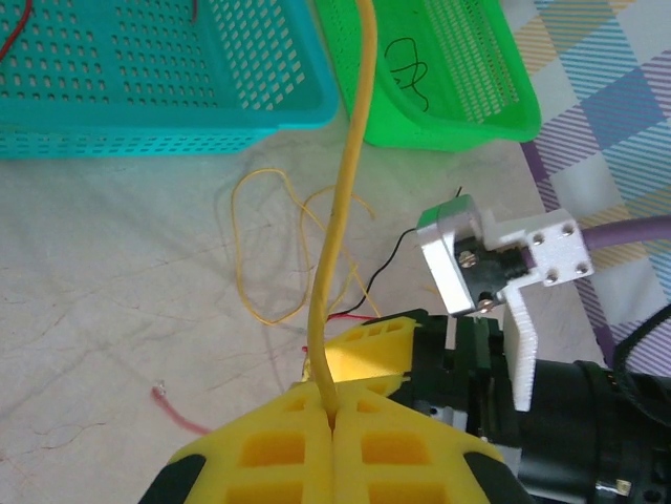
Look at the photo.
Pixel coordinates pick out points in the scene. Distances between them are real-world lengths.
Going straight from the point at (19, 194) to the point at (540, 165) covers 0.737 m.
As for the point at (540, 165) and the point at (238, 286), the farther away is the point at (540, 165).
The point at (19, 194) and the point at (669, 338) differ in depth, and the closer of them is the point at (19, 194).
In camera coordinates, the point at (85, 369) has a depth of 0.261 m.
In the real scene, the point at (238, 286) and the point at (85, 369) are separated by 0.120 m, point to point.
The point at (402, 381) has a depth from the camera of 0.169 m.
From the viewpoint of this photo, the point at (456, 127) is 0.398 m away.
